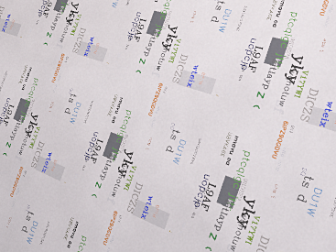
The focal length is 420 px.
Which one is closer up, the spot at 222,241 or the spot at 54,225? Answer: spot at 222,241
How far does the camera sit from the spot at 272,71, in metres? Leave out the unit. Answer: 0.148
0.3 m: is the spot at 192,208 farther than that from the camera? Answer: no
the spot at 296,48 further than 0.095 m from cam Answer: yes
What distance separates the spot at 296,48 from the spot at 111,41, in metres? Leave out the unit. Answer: 0.080
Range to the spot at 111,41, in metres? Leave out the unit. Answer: 0.184
